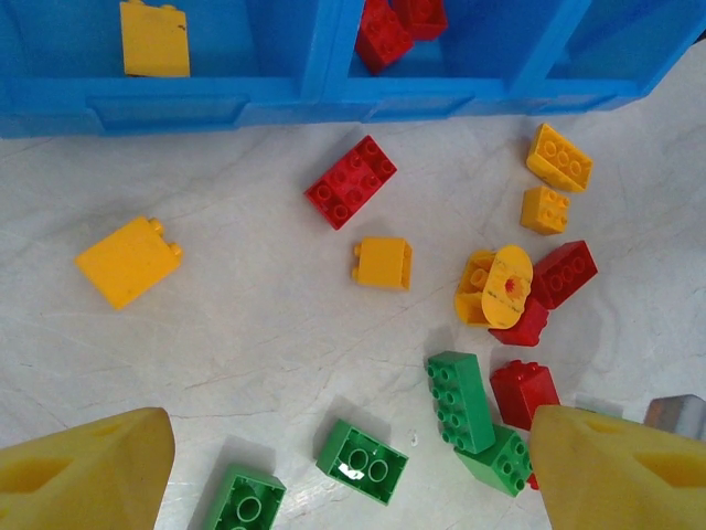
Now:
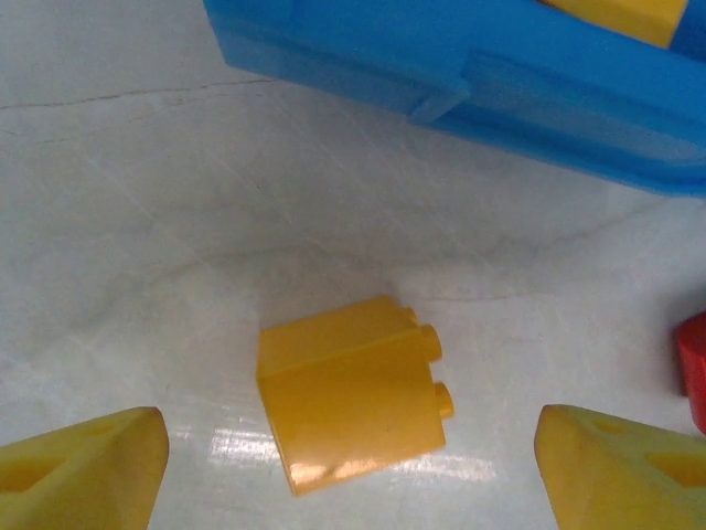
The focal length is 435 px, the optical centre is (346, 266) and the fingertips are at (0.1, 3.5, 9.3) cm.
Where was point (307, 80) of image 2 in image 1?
[40, 132]
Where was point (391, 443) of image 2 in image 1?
[153, 270]
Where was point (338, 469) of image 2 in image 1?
[132, 290]
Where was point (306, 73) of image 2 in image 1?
[34, 127]
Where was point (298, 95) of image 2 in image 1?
[50, 147]
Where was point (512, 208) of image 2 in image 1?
[189, 163]
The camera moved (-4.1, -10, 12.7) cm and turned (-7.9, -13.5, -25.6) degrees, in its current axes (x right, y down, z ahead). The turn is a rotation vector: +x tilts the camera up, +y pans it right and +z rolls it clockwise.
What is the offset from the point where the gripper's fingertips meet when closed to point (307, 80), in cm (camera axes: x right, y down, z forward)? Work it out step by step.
Match in image 1: (40, 132)
Lens distortion: small
Corrected for the turn = (40, 132) rotated by (7.9, 13.5, 25.6) degrees = (248, -12)
Shift in y = -12 - 80 = -92 px
Pixels from centre = -12 - 266 = -278 px
Depth = (focal length * move down - pixels from centre * move ahead) / shift = (435 * (-10) - (-278) * 12.7) / (-92) = (-4350 - (-3530.6)) / (-92) = -819.4 / (-92) = 8.9 cm
Right of the camera = (x - centre x) * depth / focal length = (307 - 346) * 8.9 / 435 = -0.8 cm
Down from the camera = (y - centre y) * depth / focal length = (80 - 266) * 8.9 / 435 = -3.8 cm
Offset = (right, down, depth) - fingertips = (-0.8, -3.8, 8.9) - (0.1, 3.5, 9.3) = (-0.9, -7.3, -0.4) cm
If I closed now, would that point be between the fingertips? no
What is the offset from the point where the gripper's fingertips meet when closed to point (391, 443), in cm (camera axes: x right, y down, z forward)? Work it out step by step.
Match in image 1: (153, 270)
Lens distortion: small
Corrected for the turn = (153, 270) rotated by (7.9, 13.5, 25.6) degrees = (289, 155)
Shift in y = 155 - 443 = -288 px
Pixels from centre = 155 - 266 = -111 px
Depth = (focal length * move down - pixels from centre * move ahead) / shift = (435 * (-10) - (-111) * 12.7) / (-288) = (-4350 - (-1409.7)) / (-288) = -2940.3 / (-288) = 10.2 cm
Right of the camera = (x - centre x) * depth / focal length = (391 - 346) * 10.2 / 435 = 1.1 cm
Down from the camera = (y - centre y) * depth / focal length = (443 - 266) * 10.2 / 435 = 4.2 cm
Offset = (right, down, depth) - fingertips = (1.1, 4.2, 10.2) - (0.1, 3.5, 9.3) = (1.0, 0.7, 0.9) cm
If I closed now, would that point be between the fingertips? maybe
